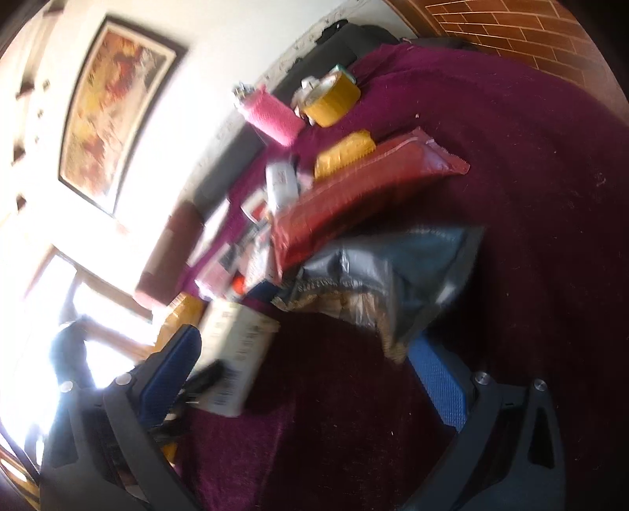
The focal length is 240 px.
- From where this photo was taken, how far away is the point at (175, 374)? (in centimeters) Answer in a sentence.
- In this image, the depth of the point at (175, 374) is roughly 7.7 centimeters.
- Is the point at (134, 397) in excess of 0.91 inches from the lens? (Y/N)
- Y
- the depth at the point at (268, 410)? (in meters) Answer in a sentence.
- The point at (268, 410) lies at roughly 0.158 meters from the camera.
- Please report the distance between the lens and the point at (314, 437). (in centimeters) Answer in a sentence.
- In this image, the depth of the point at (314, 437) is roughly 11.9 centimeters.
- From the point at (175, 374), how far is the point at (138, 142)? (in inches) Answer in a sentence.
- Taking depth into account, the point at (175, 374) and the point at (138, 142) are 79.0 inches apart.
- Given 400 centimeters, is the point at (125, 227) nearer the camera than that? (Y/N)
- Y
